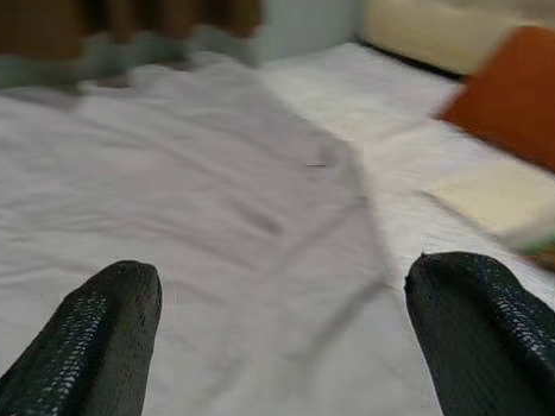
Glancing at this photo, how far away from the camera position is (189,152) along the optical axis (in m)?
0.798

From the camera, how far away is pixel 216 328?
1.581 ft

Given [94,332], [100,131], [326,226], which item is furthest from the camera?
[100,131]

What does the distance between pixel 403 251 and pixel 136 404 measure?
1.900ft

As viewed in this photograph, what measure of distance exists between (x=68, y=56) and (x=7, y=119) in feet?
0.528

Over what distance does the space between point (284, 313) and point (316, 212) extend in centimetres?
16.0

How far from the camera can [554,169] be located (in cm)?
81.0

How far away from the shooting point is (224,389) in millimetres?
425

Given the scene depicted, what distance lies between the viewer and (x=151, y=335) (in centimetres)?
9.9

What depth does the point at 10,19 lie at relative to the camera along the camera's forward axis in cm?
85.2

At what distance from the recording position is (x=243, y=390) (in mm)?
424

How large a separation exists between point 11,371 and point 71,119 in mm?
895

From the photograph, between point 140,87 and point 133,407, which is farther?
point 140,87

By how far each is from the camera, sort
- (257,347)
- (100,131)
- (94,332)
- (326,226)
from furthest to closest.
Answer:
(100,131) > (326,226) > (257,347) > (94,332)

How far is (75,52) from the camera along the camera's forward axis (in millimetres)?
892

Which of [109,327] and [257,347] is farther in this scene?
[257,347]

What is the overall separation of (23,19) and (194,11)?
335mm

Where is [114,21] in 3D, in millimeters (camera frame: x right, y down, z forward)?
(-315, -359, 926)

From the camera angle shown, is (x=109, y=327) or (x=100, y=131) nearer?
(x=109, y=327)

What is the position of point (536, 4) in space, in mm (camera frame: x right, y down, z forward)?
(487, -383, 944)

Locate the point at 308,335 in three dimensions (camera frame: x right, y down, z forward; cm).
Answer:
(2.9, 12.0, 44.5)

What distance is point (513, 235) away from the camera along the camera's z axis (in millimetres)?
660

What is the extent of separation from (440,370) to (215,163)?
2.327 ft
